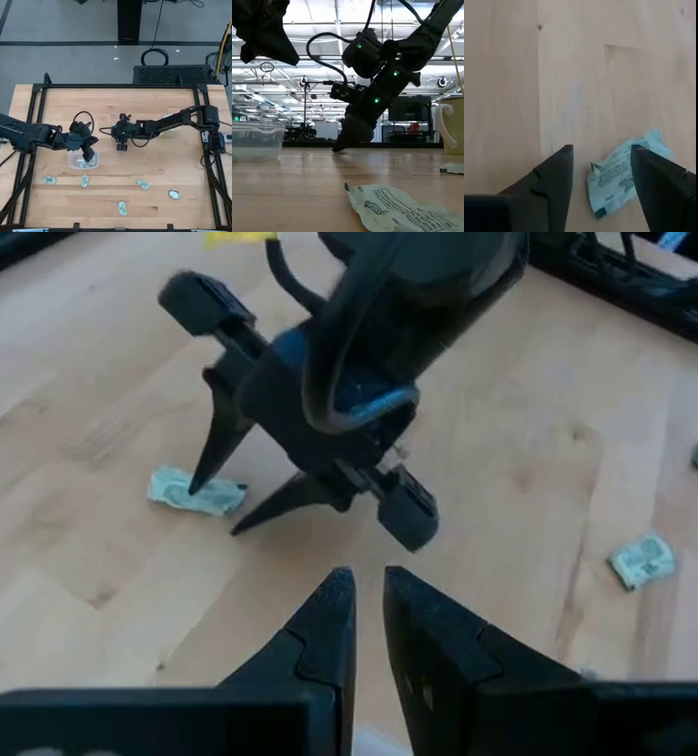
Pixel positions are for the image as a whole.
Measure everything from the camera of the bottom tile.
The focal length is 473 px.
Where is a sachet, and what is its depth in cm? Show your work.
Pixel: (198, 494)
Edges: (150, 482), (241, 503)
Apparent span = √((241 - 150)² + (503 - 482)²) = 93 px
True span ≈ 5.8 cm
Distance = focal length × true span / apparent span = 473 × 5.8 / 93 = 29.5 cm
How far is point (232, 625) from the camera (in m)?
0.26
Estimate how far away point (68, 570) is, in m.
0.26
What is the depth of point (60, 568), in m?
0.26
